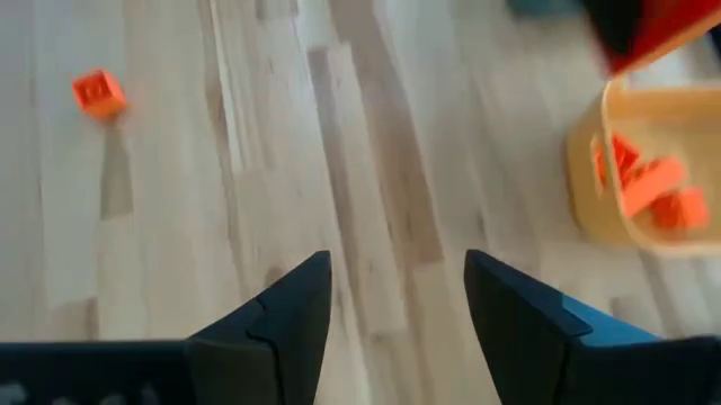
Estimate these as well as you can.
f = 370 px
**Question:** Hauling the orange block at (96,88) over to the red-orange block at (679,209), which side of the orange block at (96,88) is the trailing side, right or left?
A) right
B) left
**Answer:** B

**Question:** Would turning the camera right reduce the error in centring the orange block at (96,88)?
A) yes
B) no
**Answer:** B

